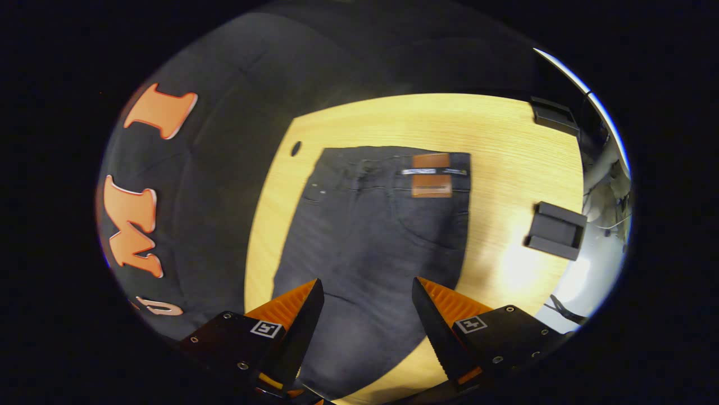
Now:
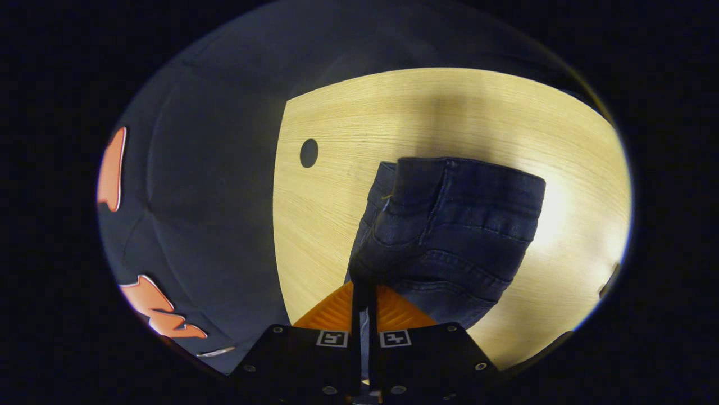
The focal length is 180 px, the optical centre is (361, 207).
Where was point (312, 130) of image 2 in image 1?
[302, 136]
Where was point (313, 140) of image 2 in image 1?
[301, 142]
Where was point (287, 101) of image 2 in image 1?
[294, 118]
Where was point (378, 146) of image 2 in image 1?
[328, 142]
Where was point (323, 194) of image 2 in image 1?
[296, 170]
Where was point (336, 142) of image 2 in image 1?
[311, 142]
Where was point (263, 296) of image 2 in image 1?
[230, 257]
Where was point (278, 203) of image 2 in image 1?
[269, 181]
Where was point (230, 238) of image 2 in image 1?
[228, 193]
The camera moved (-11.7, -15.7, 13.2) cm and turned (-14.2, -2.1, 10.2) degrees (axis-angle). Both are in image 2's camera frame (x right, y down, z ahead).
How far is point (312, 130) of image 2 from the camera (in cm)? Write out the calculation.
In image 1: (302, 136)
Lens distortion: too large to triangulate
Estimated depth ≈ 26.7 cm
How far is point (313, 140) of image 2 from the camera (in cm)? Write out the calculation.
In image 1: (301, 142)
Lens distortion: too large to triangulate
Estimated depth ≈ 26.9 cm
